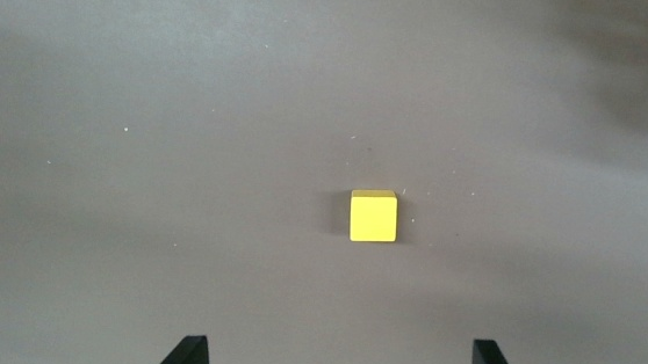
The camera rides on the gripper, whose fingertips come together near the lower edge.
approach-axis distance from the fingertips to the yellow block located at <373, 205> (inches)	13
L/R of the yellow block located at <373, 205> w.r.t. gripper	right
